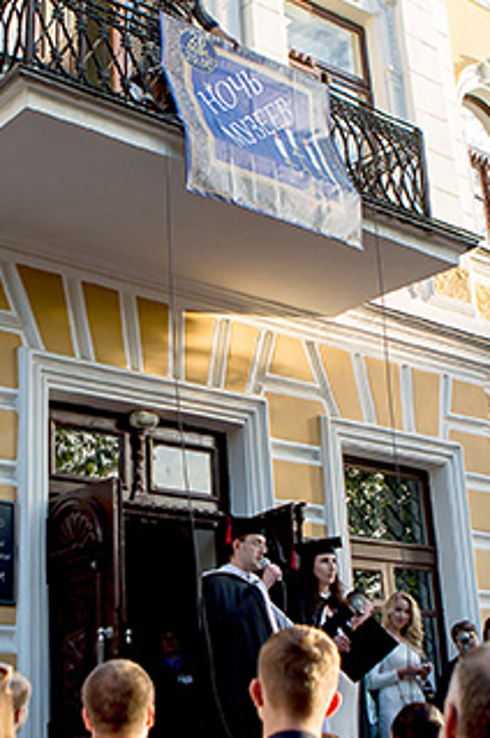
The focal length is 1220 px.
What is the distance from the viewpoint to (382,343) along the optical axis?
39.5ft

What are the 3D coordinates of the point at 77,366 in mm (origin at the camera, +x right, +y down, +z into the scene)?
(-1311, -19, 9487)

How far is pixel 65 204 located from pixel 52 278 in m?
0.71

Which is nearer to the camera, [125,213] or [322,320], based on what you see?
[125,213]

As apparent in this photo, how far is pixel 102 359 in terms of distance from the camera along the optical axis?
9.68 m

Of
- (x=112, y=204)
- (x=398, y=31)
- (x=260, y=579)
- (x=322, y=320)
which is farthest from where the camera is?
(x=398, y=31)

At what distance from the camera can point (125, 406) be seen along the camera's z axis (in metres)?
9.90

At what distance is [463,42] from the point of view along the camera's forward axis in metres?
14.9

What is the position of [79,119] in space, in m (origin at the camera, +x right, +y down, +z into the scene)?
(-1.13, -1.70, 8.25)

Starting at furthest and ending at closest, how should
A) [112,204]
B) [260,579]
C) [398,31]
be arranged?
[398,31] > [112,204] > [260,579]

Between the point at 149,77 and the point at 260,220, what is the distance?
4.54 ft

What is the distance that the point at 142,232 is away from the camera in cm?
959

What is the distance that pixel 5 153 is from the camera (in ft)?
27.6

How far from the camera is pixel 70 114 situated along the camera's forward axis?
820 centimetres

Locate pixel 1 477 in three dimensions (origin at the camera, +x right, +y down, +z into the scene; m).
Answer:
(-1.77, 0.79, 8.81)

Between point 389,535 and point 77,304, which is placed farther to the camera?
point 389,535

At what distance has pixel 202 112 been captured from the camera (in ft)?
29.7

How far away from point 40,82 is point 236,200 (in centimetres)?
175

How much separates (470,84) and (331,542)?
8041mm

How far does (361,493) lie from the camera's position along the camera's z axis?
11.8 meters

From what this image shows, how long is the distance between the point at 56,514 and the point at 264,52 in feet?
17.6

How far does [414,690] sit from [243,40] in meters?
6.33

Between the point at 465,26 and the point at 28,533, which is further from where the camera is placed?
the point at 465,26
